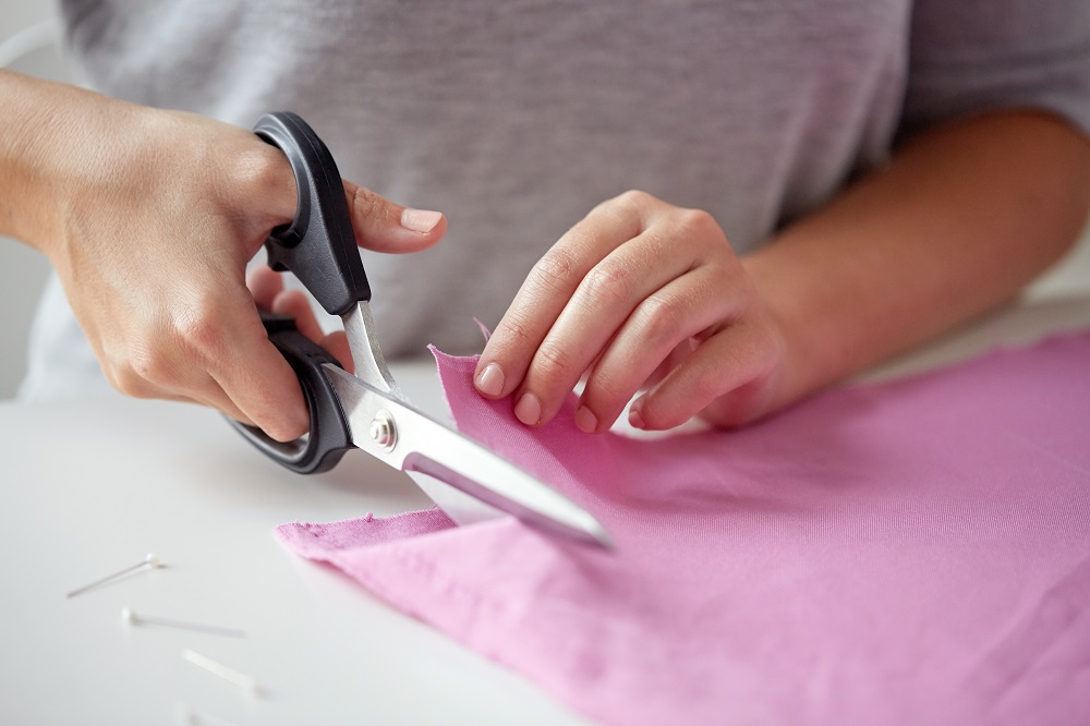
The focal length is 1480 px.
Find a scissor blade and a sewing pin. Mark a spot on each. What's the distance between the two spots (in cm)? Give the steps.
Scissor blade: pixel (455, 460), depth ≈ 45.3 cm
Sewing pin: pixel (178, 624), depth ≈ 45.0 cm
Offset across the image ≈ 9.8 cm
Depth offset = 45.3 - 45.0 = 0.3 cm
Distance = sqrt(offset across the image^2 + depth offset^2) = sqrt(9.8^2 + 0.3^2) = 9.8 cm
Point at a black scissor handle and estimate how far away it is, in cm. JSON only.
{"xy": [323, 278], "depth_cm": 50.3}
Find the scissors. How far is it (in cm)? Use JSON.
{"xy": [372, 383], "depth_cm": 49.7}
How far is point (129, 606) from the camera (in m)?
0.46
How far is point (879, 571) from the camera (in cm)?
46.6
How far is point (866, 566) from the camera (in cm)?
46.8
